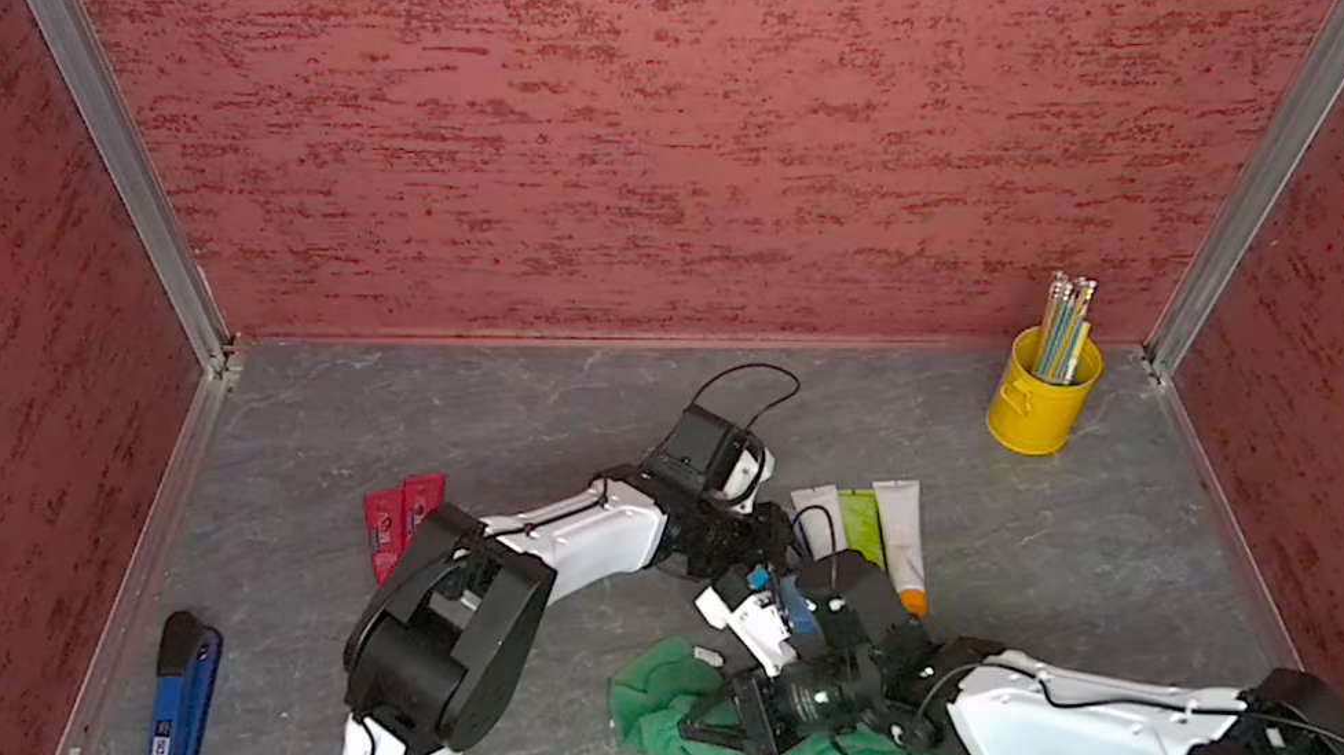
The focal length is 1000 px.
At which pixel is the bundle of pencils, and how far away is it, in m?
(1072, 299), 1.054 m
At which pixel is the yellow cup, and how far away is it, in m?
(1031, 414), 1.081 m
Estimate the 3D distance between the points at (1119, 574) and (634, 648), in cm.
51.1
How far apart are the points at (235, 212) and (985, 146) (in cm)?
82.3
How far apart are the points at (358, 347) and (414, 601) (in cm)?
69.3
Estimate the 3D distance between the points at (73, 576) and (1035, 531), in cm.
98.7
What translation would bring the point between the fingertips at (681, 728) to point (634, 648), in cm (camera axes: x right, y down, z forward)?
-4.1, -3.8, 13.7
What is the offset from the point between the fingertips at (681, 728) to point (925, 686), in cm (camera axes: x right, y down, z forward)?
15.6, -7.9, -17.6
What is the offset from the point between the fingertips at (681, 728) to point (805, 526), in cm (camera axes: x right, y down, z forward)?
13.9, -15.1, 21.8
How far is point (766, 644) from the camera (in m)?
0.799
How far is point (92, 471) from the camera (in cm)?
101.8
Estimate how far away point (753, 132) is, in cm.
103.2
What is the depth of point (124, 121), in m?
1.014
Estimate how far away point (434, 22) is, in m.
0.943
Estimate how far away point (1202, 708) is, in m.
0.516
